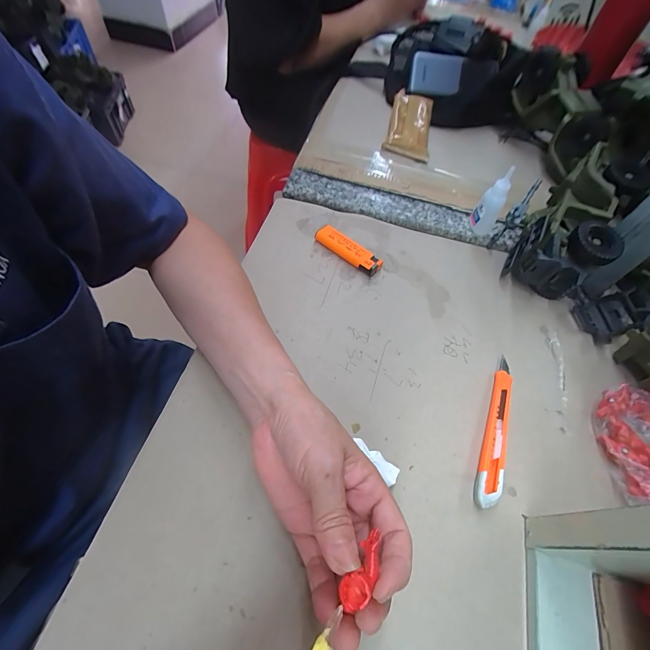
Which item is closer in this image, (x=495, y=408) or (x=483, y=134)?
(x=495, y=408)

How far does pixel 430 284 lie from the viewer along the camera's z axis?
38.1 cm

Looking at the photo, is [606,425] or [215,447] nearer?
[215,447]

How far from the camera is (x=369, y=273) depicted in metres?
0.37

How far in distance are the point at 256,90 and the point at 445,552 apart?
911 mm

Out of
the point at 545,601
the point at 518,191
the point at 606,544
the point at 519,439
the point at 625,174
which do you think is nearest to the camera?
the point at 606,544

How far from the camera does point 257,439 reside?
0.23m

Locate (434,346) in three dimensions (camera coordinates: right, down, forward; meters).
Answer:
(0.108, 0.021, 0.338)

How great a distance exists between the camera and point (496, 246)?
1.372 feet

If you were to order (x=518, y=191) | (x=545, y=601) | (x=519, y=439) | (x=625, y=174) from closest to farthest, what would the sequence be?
(x=545, y=601), (x=519, y=439), (x=625, y=174), (x=518, y=191)

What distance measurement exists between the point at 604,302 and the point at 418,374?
0.737 ft

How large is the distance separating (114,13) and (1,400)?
2619mm

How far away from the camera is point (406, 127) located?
473mm

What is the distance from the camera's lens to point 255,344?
260mm

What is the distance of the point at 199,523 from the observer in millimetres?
241

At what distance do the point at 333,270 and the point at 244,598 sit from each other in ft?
0.95

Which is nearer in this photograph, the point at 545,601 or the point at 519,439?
the point at 545,601

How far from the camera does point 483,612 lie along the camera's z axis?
0.755 ft

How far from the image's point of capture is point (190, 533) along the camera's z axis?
0.24m

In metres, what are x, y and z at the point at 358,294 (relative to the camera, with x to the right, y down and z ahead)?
(0.036, -0.032, 0.366)

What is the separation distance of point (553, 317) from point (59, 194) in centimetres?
44.1

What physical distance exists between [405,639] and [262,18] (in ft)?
3.00

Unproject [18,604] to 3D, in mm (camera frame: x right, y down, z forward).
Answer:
(-251, 229, 282)
